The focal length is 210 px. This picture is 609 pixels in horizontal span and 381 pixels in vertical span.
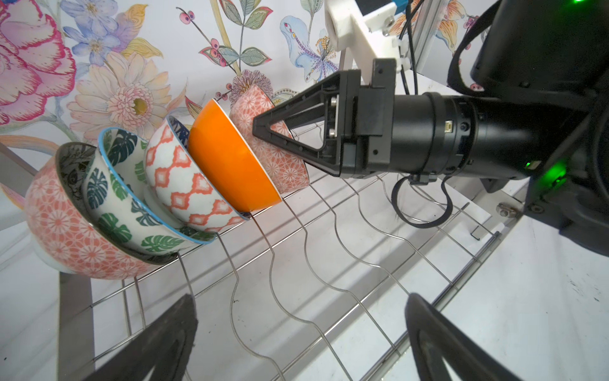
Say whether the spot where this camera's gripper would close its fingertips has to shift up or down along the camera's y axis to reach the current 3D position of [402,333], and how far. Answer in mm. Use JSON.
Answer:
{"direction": "down", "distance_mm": 77}

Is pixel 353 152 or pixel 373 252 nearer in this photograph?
pixel 353 152

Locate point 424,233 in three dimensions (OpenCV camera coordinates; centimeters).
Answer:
(15.1, 5.6, 26.3)

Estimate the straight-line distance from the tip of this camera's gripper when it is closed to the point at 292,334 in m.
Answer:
0.133

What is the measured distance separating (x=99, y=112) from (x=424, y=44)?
0.701 meters

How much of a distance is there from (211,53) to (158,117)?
12.8 centimetres

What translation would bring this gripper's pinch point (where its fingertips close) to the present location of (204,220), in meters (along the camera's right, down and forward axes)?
(-0.079, -0.024, 0.080)

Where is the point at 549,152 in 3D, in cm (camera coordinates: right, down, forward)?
(15.3, -1.8, 13.2)

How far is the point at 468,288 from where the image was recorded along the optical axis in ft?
0.738

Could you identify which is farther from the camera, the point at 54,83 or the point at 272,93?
the point at 272,93

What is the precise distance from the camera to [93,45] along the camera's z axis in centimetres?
26.1

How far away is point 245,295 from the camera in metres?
0.220

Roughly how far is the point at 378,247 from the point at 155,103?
1.237 ft

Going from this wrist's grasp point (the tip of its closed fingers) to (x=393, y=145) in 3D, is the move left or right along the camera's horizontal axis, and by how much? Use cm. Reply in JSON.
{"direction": "right", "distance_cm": 6.4}

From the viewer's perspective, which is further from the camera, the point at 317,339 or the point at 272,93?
the point at 272,93

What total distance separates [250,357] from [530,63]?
27.0 cm

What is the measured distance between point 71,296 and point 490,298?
0.375 meters

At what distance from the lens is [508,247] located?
0.253m

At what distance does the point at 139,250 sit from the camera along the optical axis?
0.160 m

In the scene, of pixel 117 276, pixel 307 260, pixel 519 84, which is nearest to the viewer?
pixel 519 84

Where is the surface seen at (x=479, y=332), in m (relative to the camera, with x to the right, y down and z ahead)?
(0.167, 0.130, 0.201)

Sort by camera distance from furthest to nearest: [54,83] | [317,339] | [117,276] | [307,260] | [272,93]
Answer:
[272,93]
[54,83]
[307,260]
[317,339]
[117,276]

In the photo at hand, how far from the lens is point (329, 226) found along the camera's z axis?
0.269 m

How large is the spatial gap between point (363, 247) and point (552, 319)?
0.184 meters

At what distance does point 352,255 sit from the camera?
0.802 feet

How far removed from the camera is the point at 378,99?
129 millimetres

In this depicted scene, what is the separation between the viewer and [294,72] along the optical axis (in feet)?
1.454
